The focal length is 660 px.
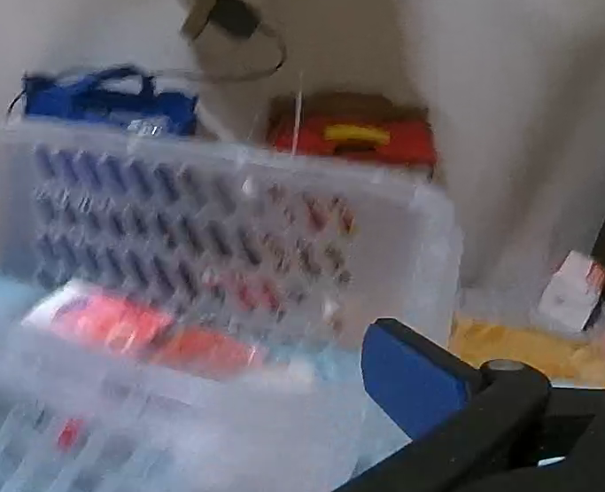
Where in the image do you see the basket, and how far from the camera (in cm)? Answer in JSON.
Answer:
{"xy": [146, 160], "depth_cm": 34.2}

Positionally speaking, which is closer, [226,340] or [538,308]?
[226,340]

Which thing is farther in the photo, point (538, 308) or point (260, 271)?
point (538, 308)

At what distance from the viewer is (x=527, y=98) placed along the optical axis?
1.051 meters

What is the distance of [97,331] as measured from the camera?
327mm

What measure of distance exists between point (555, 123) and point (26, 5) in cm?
88.5

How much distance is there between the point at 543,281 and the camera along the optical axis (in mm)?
1212

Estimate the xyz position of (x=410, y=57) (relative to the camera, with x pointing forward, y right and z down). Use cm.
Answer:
(99.2, 17.5, -28.6)

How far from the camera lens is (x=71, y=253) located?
374 mm

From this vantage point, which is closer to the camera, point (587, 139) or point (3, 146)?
point (3, 146)

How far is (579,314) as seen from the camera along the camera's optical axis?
1.052 m

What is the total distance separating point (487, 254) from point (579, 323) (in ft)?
0.708

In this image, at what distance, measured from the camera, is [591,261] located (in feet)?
3.621

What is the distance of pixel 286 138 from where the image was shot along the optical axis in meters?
0.978

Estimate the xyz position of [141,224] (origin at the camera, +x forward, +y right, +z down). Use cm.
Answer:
(35.8, -8.9, -1.1)

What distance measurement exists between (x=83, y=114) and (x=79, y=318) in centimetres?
56.5

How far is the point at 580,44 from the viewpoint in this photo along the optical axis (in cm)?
102.3

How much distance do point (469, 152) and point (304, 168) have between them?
810 mm
